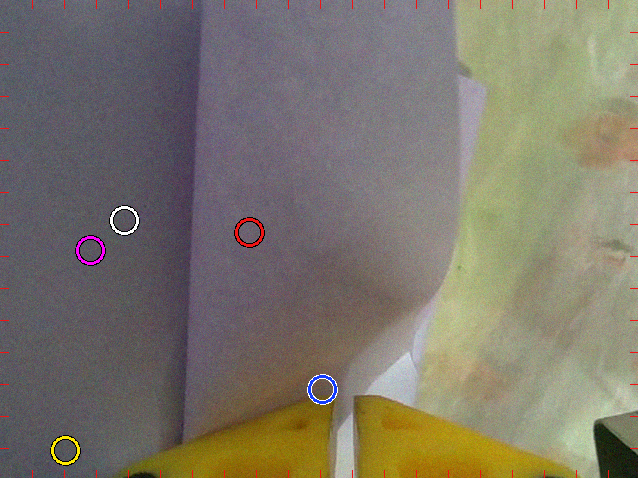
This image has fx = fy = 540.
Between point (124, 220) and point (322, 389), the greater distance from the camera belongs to point (322, 389).
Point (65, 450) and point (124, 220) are three centimetres apart.
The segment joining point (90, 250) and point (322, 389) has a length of four centimetres.
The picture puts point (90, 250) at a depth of six centimetres.
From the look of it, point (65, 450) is six centimetres from the camera.
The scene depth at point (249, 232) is seven centimetres.
